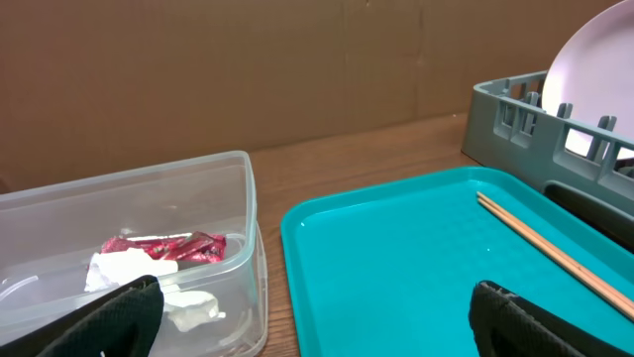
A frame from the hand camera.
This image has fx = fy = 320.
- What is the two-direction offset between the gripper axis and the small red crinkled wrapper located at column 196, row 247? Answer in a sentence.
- The gripper should go 4.9 in left and 5.3 in down.
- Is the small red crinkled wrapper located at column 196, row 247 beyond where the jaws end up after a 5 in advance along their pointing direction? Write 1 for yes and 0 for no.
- 1
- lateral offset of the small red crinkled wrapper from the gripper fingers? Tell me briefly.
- For the small red crinkled wrapper: 4.9 in left.
